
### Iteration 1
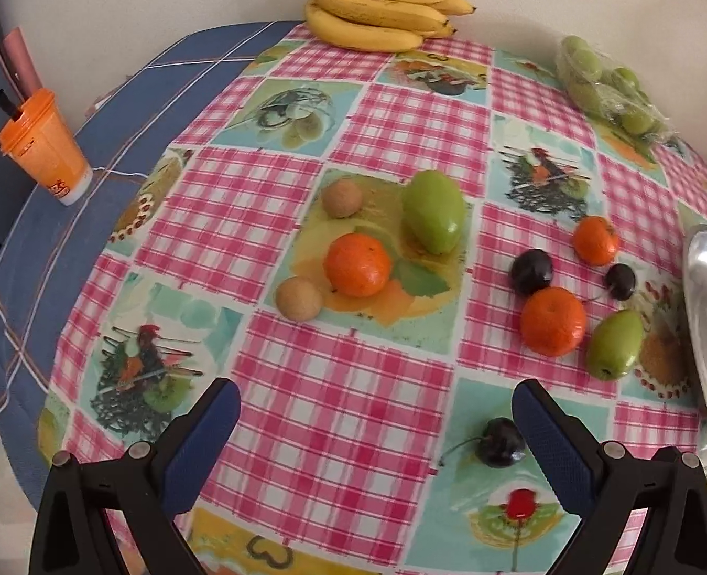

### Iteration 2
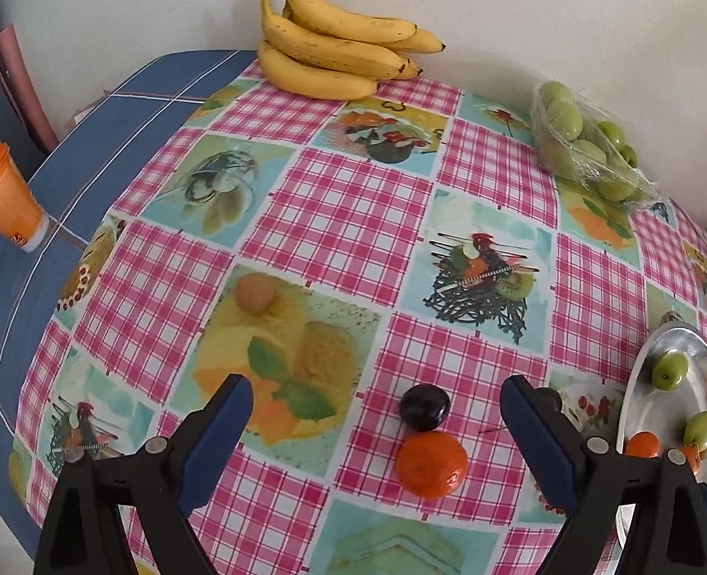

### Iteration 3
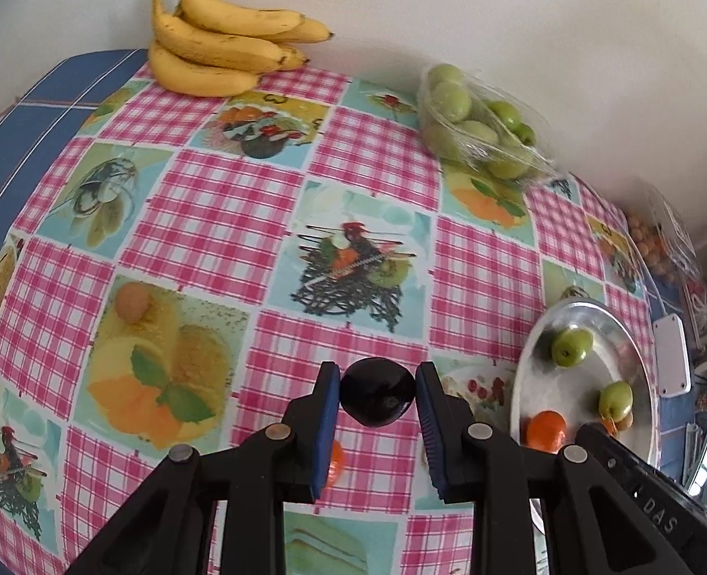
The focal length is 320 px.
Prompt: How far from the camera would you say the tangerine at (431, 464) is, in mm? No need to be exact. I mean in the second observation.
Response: 147 millimetres

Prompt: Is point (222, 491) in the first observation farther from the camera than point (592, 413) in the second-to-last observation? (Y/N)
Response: N

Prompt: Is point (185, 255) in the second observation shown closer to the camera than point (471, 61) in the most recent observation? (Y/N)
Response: Y

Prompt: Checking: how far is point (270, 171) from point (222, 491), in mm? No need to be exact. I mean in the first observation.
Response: 227 millimetres

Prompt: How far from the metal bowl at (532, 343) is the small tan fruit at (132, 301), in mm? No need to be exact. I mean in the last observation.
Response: 288 millimetres

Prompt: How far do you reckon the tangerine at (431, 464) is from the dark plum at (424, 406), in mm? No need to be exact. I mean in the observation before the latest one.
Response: 34 millimetres

